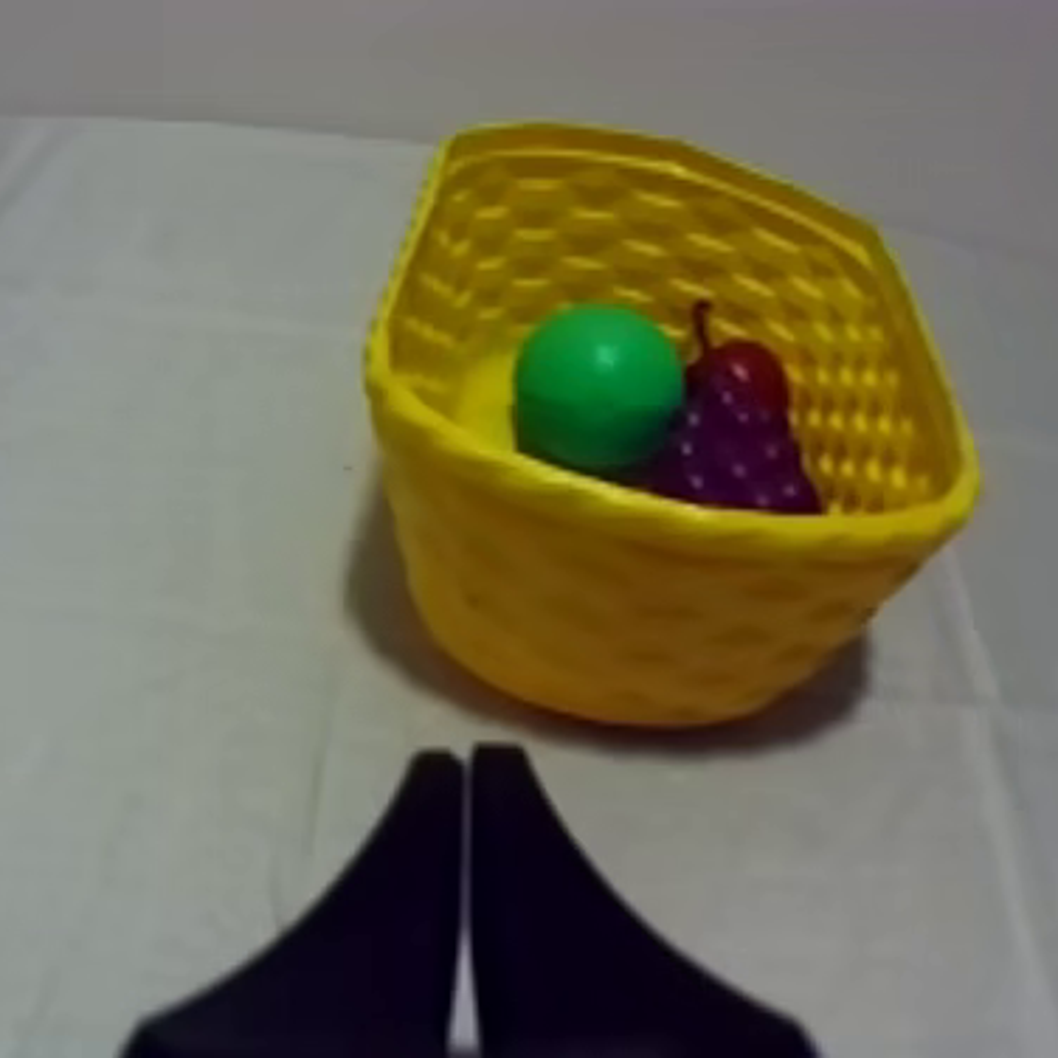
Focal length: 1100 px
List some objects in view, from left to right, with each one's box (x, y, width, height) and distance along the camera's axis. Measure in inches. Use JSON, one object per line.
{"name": "yellow woven basket", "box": [366, 124, 613, 602], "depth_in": 11.1}
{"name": "green ball", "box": [515, 304, 169, 169], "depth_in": 14.4}
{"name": "red cherry", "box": [687, 301, 104, 113], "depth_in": 16.4}

